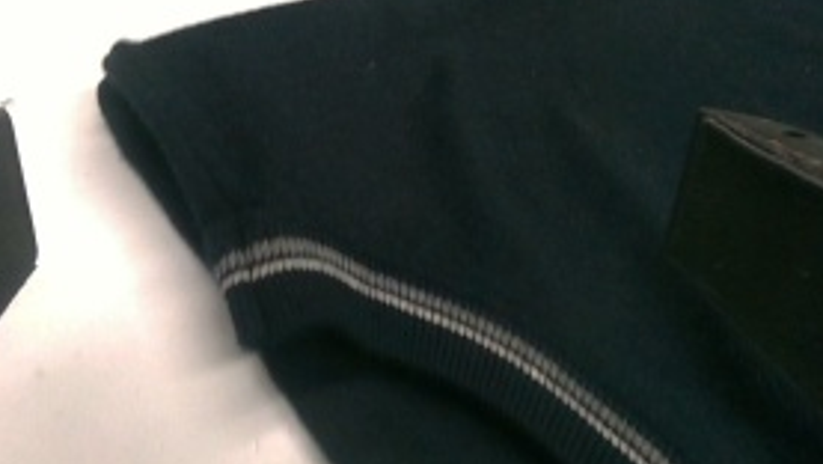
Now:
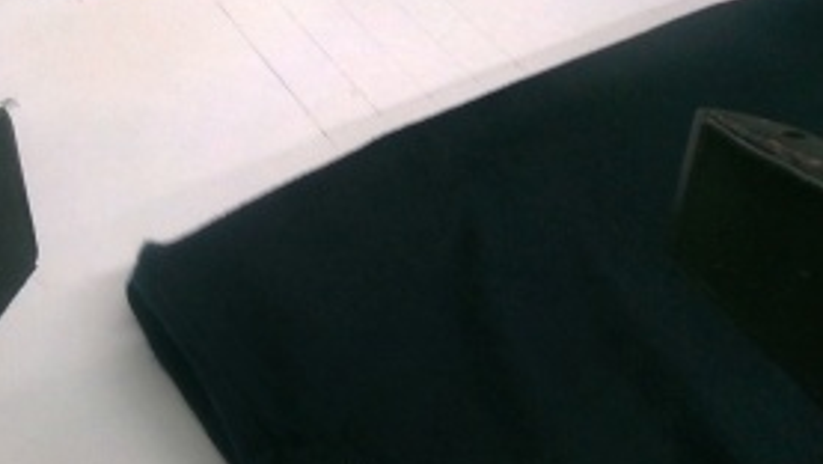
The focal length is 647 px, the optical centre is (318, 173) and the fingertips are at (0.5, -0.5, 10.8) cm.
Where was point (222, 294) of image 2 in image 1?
[191, 84]
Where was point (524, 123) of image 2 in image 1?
out of view
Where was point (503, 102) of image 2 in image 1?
out of view
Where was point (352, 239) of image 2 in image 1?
[323, 60]
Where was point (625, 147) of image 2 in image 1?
[600, 20]
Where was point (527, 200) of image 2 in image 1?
[500, 52]
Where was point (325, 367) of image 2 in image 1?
[288, 155]
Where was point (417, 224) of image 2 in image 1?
[389, 58]
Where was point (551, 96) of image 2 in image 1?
out of view
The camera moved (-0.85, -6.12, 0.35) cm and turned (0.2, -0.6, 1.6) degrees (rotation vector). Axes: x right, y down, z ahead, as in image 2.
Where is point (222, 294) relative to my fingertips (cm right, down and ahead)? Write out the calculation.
Match in image 1: (191, 84)
Lens distortion: small
Corrected for the turn = (191, 84) rotated by (-0.2, 0.6, -1.6) degrees = (196, 90)
Shift in y = 90 - 294 = -204 px
Pixels from centre = 90 - 173 = -83 px
Depth = (focal length * move down - pixels from centre * move ahead) / shift = (647 * (-6.12) - (-83) * 0.35) / (-204) = (-3959.64 - (-29.05)) / (-204) = -3930.59 / (-204) = 19.3 cm
Right of the camera = (x - centre x) * depth / focal length = (222 - 318) * 19.3 / 647 = -2.9 cm
Down from the camera = (y - centre y) * depth / focal length = (294 - 173) * 19.3 / 647 = 3.6 cm
Offset = (right, down, depth) - fingertips = (-2.9, 3.6, 19.3) - (0.5, -0.5, 10.8) = (-3.4, 4.1, 8.5) cm
Between the fingers? no
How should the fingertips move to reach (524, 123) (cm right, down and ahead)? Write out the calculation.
Match in image 1: out of view, so can't triangulate
Depth by eye ≈ 28.3 cm
Right of the camera = (x - centre x) * depth / focal length = (524 - 318) * 28.3 / 647 = 9.0 cm
Down from the camera = (y - centre y) * depth / focal length = (123 - 173) * 28.3 / 647 = -2.2 cm
Offset = (right, down, depth) - fingertips = (9.0, -2.2, 28.3) - (0.5, -0.5, 10.8) = (8.5, -1.7, 17.5) cm
Between the fingers? no
